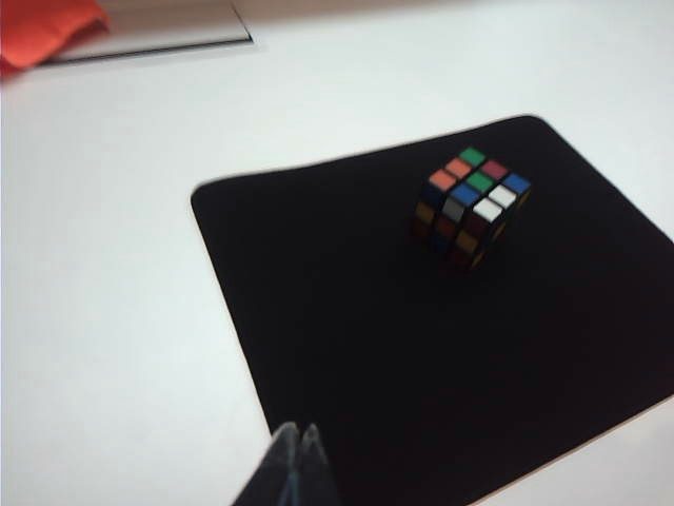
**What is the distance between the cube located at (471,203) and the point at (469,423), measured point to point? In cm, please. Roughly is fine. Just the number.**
14

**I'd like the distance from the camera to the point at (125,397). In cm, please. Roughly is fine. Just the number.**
28

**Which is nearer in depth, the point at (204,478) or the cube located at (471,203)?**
point at (204,478)

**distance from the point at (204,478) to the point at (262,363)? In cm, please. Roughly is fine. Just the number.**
7

